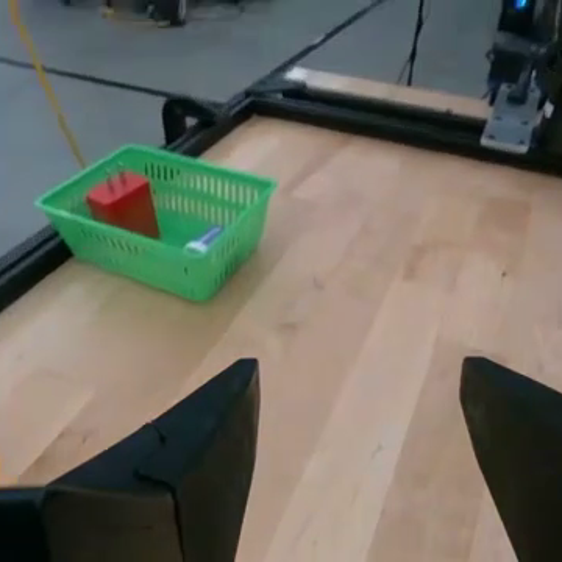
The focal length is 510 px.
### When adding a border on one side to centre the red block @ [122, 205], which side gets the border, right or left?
left

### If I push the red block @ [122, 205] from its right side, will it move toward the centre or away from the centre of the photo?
away from the centre

